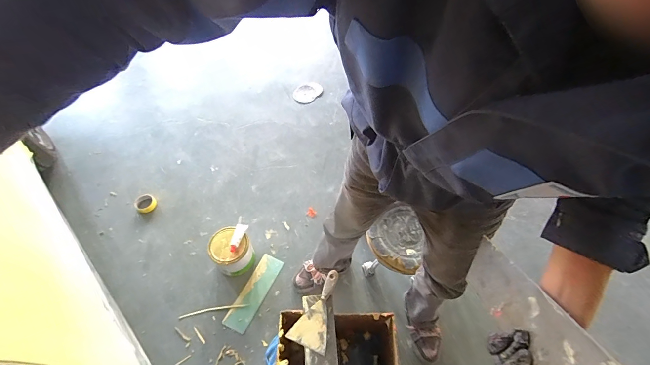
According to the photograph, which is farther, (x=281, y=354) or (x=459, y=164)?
(x=281, y=354)

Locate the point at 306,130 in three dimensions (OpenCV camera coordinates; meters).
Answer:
(-0.106, -0.295, 1.824)

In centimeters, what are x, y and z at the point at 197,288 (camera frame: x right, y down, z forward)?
(-51.6, 43.0, 129.5)

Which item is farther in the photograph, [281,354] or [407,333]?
[407,333]

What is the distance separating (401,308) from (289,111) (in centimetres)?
125.2

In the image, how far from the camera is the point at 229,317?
1.243 m

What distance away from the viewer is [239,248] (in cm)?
126.5

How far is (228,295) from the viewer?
4.223ft

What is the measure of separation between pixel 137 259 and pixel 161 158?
0.576 metres

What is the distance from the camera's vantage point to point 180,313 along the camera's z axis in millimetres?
1244

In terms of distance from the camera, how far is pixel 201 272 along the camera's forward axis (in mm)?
1336

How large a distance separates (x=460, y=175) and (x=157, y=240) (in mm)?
1449

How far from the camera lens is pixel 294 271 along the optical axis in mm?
1344

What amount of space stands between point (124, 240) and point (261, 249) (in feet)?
2.053

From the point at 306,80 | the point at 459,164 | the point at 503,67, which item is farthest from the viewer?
the point at 306,80

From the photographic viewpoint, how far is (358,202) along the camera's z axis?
2.558ft

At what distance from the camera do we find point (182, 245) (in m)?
1.415

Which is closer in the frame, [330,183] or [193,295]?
[193,295]

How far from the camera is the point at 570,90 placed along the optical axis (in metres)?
0.172

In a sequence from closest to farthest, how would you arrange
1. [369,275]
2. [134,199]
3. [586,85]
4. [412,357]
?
1. [586,85]
2. [412,357]
3. [369,275]
4. [134,199]

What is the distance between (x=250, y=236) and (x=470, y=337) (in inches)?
38.45

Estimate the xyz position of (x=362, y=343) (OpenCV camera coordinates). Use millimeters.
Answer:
(131, 560, 1108)

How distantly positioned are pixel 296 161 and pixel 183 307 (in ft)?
2.805
